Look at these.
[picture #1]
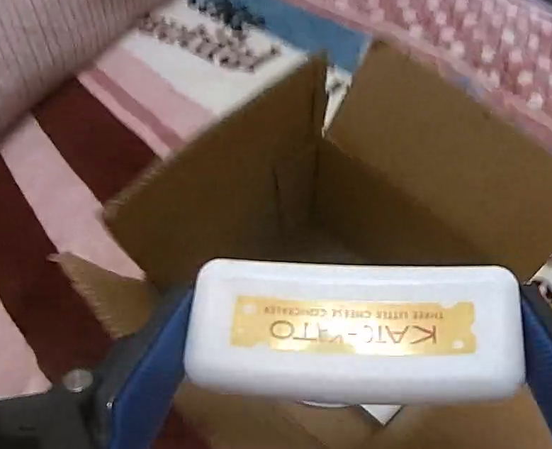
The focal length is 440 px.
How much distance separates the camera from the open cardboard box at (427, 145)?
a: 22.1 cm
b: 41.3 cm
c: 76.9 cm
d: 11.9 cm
a
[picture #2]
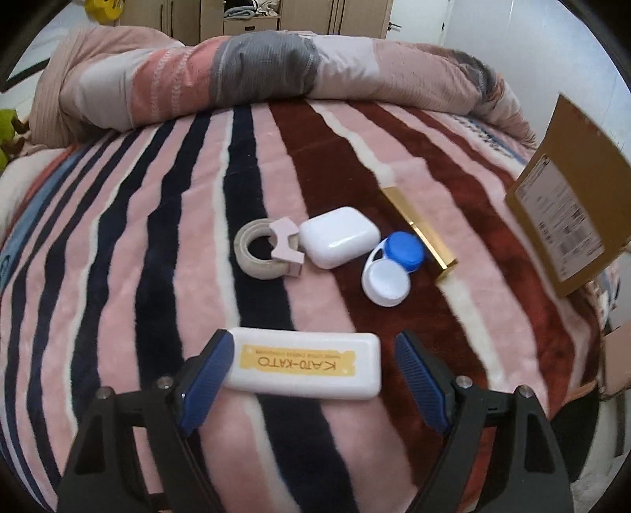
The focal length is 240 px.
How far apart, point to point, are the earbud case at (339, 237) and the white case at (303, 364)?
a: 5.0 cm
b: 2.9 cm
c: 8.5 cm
c
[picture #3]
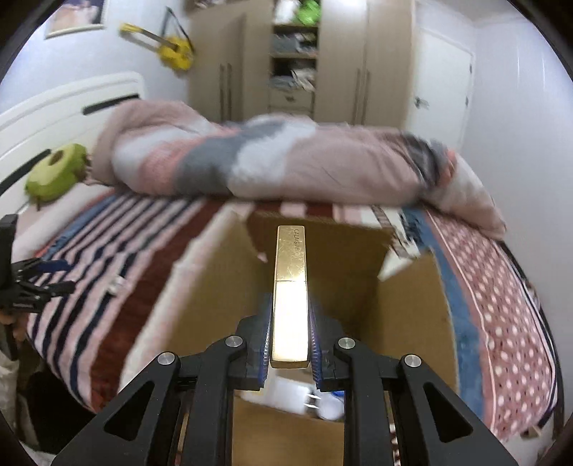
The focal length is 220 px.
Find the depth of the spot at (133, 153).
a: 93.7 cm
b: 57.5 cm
b
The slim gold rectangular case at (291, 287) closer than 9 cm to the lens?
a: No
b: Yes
a
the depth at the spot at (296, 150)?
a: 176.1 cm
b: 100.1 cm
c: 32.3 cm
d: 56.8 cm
d
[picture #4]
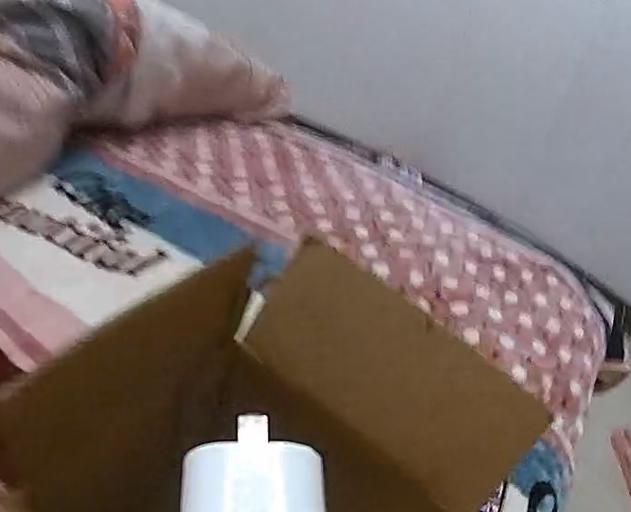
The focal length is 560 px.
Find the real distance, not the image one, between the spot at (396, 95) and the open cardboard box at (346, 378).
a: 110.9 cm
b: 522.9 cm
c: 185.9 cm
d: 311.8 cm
c
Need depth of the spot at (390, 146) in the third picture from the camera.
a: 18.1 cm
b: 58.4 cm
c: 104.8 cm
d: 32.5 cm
b
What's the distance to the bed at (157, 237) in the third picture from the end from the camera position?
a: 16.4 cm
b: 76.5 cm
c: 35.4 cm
a
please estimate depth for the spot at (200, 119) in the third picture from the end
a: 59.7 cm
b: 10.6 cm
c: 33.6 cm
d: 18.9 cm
c
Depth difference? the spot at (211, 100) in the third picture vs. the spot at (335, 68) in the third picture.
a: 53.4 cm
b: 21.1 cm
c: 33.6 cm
c
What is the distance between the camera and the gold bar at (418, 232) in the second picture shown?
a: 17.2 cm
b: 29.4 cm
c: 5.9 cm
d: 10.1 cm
a
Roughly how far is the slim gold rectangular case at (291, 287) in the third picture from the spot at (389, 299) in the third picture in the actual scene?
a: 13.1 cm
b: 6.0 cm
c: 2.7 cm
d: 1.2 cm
a
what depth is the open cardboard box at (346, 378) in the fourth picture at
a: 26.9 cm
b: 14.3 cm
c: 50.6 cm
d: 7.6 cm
a
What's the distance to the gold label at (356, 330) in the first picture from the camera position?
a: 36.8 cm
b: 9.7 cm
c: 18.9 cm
b
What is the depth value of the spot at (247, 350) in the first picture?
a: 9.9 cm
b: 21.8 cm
a
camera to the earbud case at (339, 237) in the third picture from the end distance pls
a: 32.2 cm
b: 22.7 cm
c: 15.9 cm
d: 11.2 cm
c
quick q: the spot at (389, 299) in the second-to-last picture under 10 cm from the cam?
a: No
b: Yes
a
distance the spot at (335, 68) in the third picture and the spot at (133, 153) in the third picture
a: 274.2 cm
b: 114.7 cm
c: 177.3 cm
c
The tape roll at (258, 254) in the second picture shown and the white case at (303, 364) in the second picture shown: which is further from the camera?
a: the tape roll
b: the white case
a
